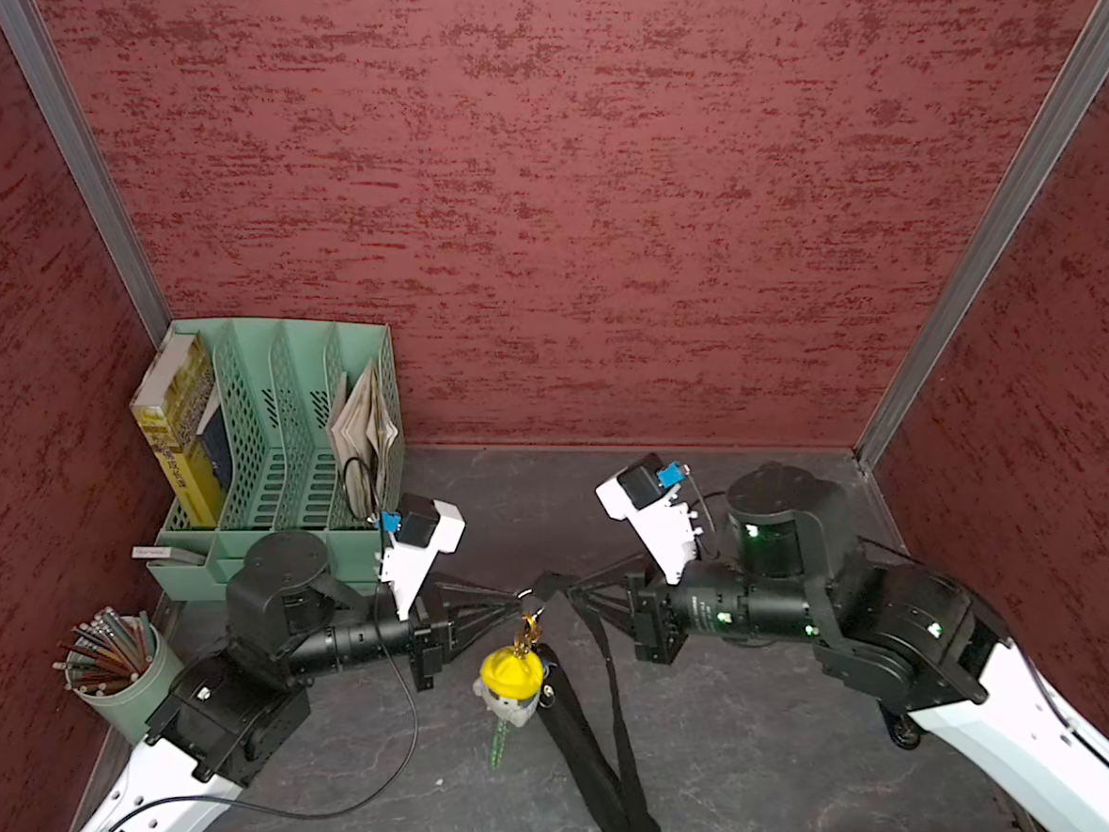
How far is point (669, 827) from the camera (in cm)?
83.1
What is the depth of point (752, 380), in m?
1.154
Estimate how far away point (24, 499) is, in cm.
78.1
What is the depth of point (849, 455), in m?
1.256
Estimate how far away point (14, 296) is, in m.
0.766
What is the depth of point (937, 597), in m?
0.415
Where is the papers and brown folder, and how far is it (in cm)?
(363, 431), 94.1 cm
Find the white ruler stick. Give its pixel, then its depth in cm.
(145, 552), 86.7 cm
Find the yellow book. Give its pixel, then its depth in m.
(171, 400), 0.934 m
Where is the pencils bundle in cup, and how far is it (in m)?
(106, 651), 0.827 m
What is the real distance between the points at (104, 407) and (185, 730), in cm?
65.1
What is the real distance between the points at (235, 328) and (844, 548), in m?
0.942
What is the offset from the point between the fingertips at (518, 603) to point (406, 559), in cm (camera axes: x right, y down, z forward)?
-8.5, -4.2, -7.2
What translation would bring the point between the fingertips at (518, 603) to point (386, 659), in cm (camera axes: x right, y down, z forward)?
-10.5, 3.9, -4.6
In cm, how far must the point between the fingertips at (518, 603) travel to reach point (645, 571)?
12.6
